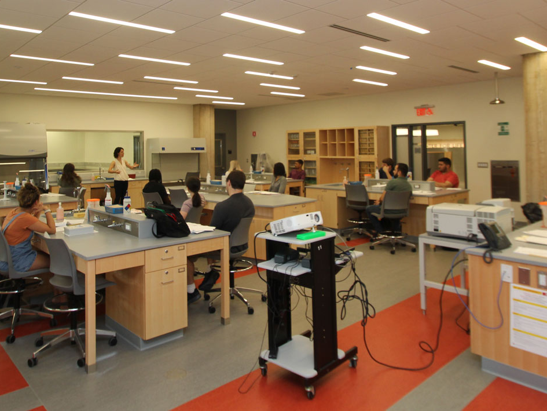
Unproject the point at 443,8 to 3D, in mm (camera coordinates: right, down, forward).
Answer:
(1749, -2028, 4405)

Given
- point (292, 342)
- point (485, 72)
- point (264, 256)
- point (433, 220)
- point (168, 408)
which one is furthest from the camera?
point (485, 72)

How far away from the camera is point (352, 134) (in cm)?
1128

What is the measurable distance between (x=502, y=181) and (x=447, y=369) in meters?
6.94

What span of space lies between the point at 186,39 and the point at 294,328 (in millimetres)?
3820

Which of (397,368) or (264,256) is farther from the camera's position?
(264,256)

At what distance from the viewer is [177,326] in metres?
3.66

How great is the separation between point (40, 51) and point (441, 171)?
267 inches

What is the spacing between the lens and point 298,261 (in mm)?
2917

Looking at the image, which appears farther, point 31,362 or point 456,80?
point 456,80

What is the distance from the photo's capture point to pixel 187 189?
8.59 meters

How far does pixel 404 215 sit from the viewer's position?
6.64m

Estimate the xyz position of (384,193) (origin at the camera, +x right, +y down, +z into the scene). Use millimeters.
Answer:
(1712, -178, 6616)

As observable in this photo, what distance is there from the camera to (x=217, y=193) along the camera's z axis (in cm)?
820

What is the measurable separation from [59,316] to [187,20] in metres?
3.30

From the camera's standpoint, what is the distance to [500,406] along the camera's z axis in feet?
8.44

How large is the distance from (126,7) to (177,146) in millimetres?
8045

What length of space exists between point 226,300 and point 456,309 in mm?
2227

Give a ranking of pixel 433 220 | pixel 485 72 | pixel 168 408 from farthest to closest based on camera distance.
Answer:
pixel 485 72 → pixel 433 220 → pixel 168 408

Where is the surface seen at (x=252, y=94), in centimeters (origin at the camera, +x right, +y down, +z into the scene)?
(-51, -271, 1067)

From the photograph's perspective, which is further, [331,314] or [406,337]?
[406,337]

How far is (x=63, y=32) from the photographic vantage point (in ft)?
17.1

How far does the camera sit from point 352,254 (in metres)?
3.05
